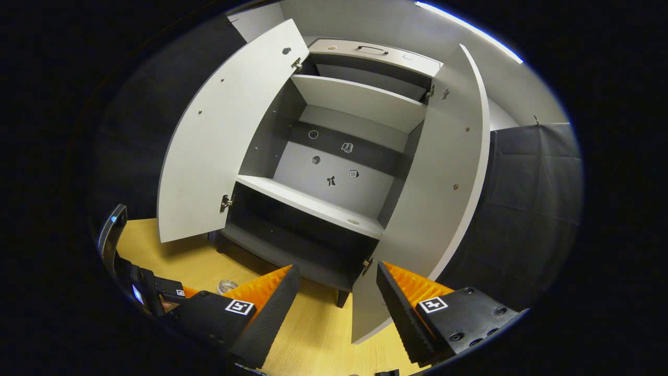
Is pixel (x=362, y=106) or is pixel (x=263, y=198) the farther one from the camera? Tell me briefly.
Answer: Pixel (x=263, y=198) is more distant.
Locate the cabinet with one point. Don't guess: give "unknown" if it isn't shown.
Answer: (x=334, y=172)
